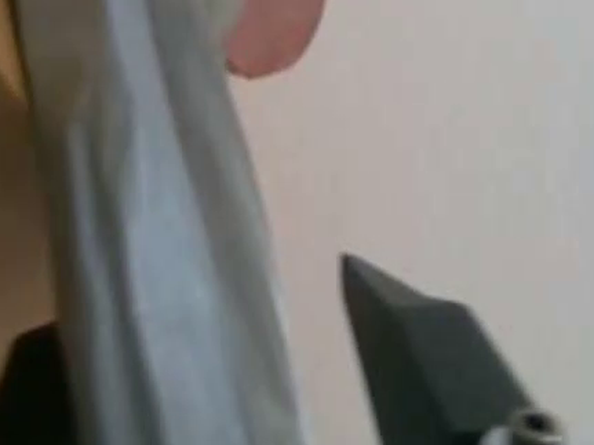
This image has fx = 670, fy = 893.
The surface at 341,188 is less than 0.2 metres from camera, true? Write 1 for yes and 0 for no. 0
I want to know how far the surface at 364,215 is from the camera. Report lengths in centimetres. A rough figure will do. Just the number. 38
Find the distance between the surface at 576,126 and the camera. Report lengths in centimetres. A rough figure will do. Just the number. 39
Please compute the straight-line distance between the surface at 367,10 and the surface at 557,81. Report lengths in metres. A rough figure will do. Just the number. 0.11
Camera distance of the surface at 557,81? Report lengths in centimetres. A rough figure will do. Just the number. 39
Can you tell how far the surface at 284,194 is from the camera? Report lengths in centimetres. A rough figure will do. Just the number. 38
